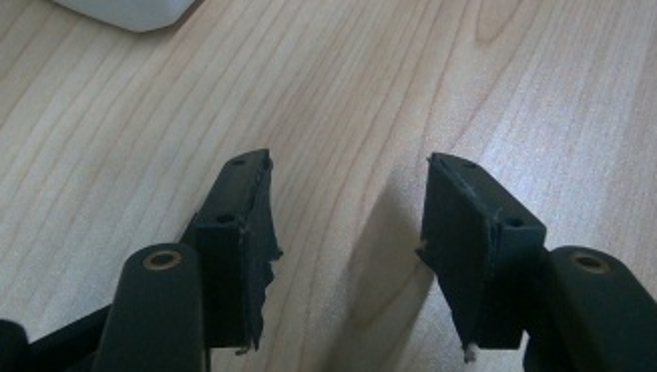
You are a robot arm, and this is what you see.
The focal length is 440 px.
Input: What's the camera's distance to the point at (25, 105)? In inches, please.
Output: ~4.5 in
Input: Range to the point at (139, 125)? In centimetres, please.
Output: ~11.4 cm
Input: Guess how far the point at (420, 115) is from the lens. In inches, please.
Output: ~4.8 in
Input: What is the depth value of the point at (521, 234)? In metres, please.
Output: ~0.069 m
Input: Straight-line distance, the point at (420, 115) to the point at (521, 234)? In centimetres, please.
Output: ~6.0 cm
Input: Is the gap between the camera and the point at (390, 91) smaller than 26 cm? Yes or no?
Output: yes
